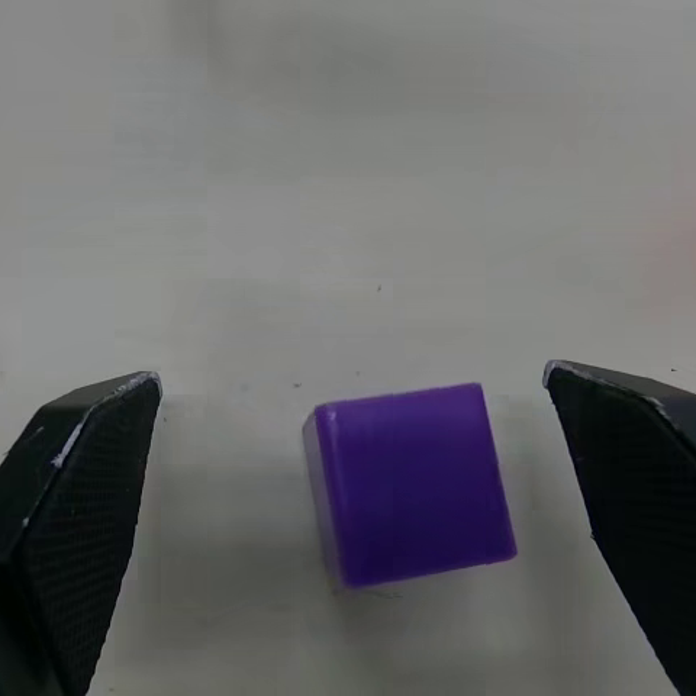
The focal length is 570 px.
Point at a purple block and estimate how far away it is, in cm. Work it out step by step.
Location: (405, 471)
Opposite edges: (392, 396), (424, 573)
Size in the image = √((424 − 392)² + (573 − 396)²) = 180 px
True size ≈ 2.7 cm
Depth = focal length × true size / size in the image = 570 × 2.7 / 180 = 8.6 cm
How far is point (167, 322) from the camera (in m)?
0.11
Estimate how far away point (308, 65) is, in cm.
13.0
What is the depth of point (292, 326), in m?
0.12
